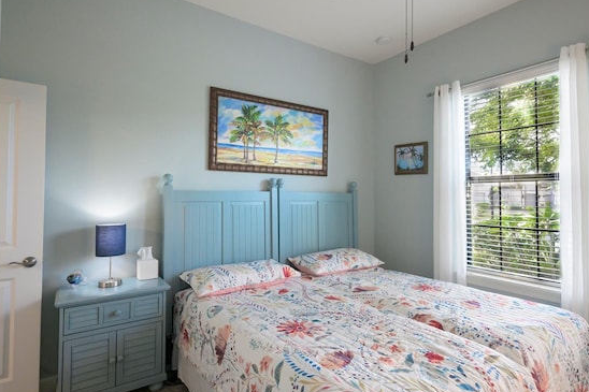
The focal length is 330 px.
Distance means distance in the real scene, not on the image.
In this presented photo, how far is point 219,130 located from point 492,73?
2.48m

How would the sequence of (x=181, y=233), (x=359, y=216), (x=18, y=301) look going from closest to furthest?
(x=18, y=301), (x=181, y=233), (x=359, y=216)

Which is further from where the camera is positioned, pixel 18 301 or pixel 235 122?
pixel 235 122

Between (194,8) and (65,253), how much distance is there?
7.25ft

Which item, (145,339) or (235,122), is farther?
(235,122)

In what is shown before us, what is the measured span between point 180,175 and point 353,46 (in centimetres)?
230

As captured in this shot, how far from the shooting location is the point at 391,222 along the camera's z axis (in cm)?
379

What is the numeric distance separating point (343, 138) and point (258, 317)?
7.98 ft

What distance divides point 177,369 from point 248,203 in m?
1.41

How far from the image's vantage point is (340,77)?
3.73 meters

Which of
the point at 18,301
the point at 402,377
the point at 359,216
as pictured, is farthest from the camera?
the point at 359,216

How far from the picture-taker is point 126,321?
2.14m

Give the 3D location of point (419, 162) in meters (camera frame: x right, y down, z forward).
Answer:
(1.32, -0.36, 3.46)

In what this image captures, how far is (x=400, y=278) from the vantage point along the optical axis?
2807mm

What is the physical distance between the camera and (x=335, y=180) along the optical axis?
3.70 metres

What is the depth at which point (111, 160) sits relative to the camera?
244 centimetres

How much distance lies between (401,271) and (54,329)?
3167mm

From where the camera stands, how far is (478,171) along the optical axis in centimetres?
303

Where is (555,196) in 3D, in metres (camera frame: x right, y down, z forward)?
(2.04, 0.00, 2.58)

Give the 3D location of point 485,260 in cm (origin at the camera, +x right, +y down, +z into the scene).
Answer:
(174, 59, 302)

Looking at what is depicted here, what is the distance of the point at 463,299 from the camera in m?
2.26

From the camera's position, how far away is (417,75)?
350 centimetres

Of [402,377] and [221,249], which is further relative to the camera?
[221,249]
